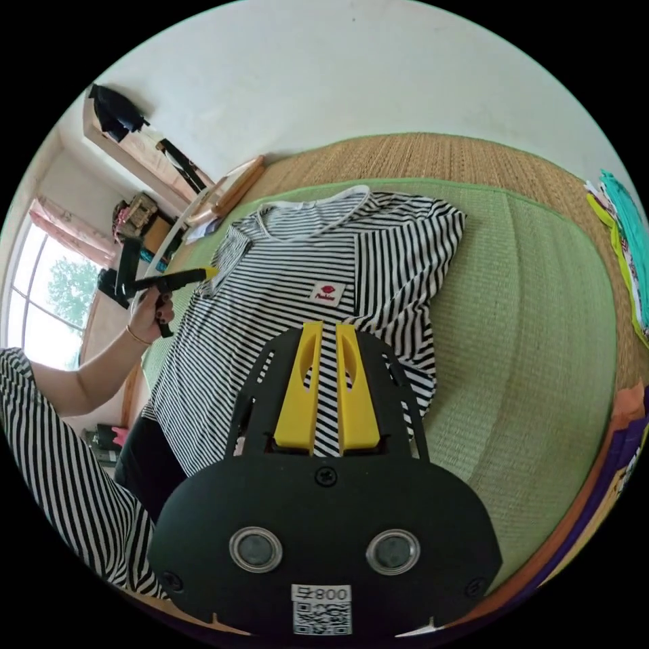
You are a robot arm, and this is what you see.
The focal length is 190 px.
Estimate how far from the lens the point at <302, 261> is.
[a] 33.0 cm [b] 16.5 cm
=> a
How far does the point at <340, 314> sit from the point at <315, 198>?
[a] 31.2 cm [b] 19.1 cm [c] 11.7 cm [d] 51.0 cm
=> a
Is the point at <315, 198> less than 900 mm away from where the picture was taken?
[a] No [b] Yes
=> b
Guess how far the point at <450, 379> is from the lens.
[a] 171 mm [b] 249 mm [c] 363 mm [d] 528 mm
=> a
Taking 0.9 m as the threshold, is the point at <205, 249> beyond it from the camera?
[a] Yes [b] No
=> b
